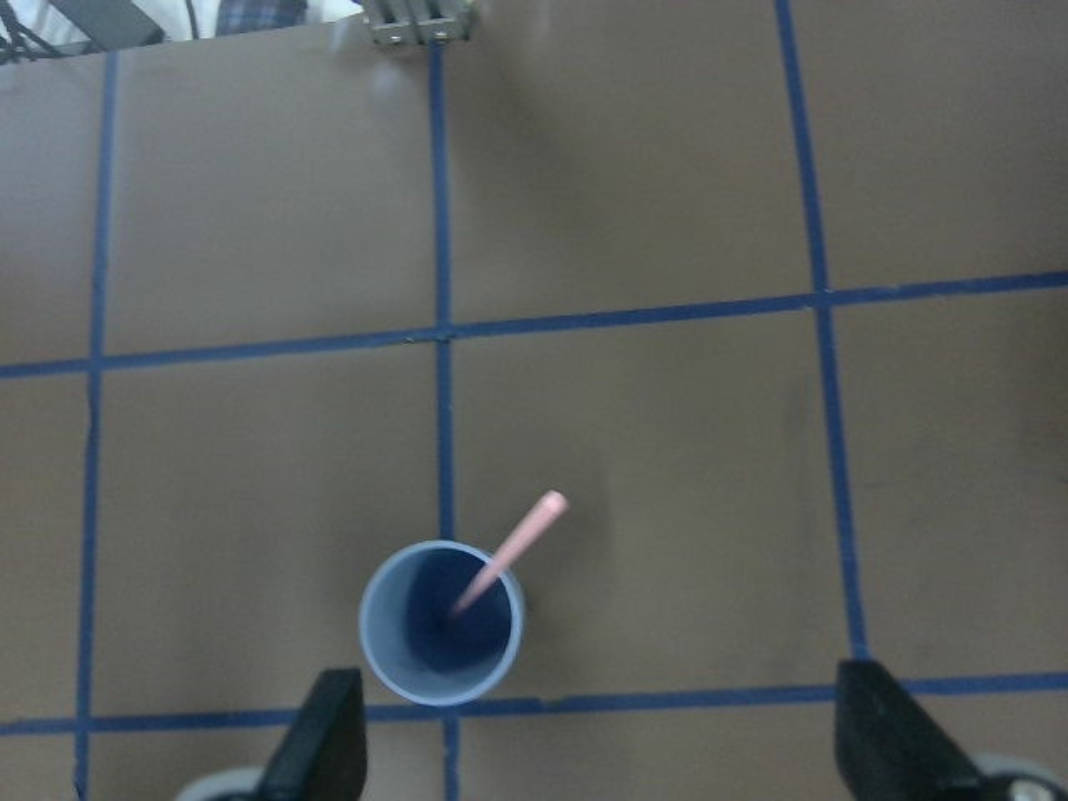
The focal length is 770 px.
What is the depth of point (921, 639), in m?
0.464
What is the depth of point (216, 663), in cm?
49.7
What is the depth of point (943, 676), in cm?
46.0
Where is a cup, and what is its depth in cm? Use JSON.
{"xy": [436, 659], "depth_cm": 45.1}
